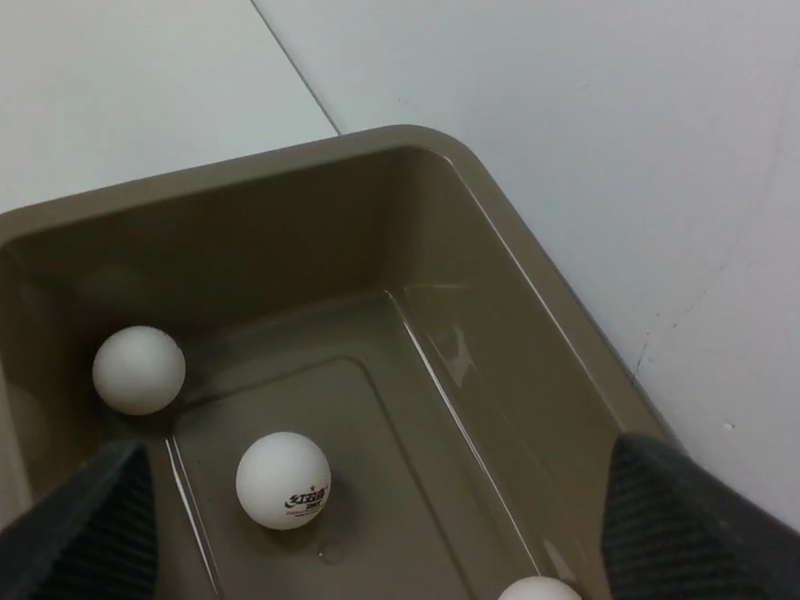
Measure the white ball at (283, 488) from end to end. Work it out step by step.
Actual size ≈ 3.8 cm
Opposite edges: (283, 432), (283, 529)
Size in the image = 529 - 432 = 97 px
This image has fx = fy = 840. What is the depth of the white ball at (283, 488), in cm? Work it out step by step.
Depth = focal length × actual size / size in the image = 840 × 3.8 / 97 = 32.9 cm
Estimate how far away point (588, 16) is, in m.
0.299
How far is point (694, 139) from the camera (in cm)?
27.4
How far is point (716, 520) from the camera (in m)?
0.090
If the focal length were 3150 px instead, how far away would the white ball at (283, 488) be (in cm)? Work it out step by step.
Depth = focal length × actual size / size in the image = 3150 × 3.8 / 97 = 123.4 cm
